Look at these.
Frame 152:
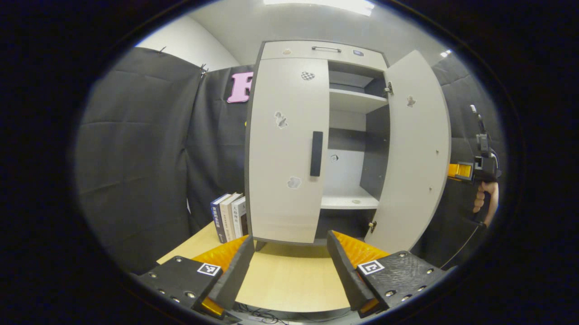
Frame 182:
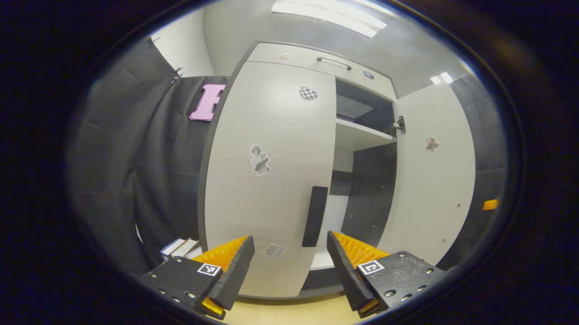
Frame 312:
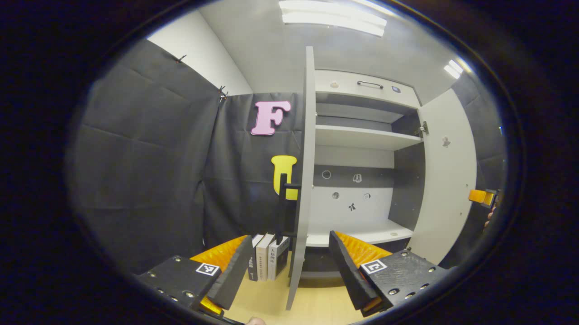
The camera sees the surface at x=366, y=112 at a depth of 58.1 centimeters.
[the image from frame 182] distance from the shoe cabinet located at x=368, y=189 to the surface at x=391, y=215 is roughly 18.2 centimeters
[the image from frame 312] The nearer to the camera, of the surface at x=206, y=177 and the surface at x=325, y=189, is the surface at x=325, y=189.
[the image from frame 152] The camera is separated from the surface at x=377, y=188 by 57.5 centimeters.
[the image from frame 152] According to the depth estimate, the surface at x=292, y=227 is 54.0 centimeters from the camera.
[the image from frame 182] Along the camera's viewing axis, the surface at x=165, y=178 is 65.9 centimeters out.
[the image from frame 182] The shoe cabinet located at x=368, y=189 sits 52.9 centimeters from the camera.
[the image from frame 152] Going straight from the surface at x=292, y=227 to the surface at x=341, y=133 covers 60.5 centimeters.
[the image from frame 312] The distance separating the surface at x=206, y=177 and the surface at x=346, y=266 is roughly 104.7 centimeters.
